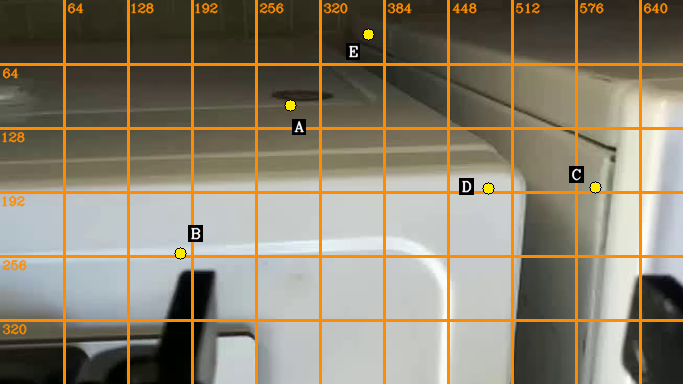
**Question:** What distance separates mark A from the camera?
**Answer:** 568 mm

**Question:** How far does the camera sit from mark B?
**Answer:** 385 mm

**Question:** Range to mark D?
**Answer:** 398 mm

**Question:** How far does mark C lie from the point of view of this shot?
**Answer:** 463 mm

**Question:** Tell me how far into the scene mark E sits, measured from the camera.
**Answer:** 1134 mm

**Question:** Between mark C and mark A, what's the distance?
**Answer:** 222 mm

